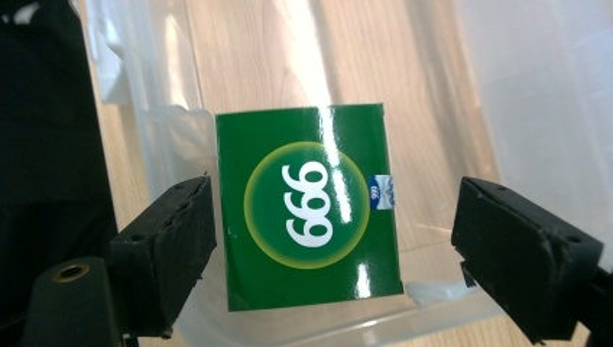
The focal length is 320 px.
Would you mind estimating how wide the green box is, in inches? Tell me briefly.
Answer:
Roughly 2.7 in.
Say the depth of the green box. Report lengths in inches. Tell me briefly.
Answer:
It's about 5.1 in away.
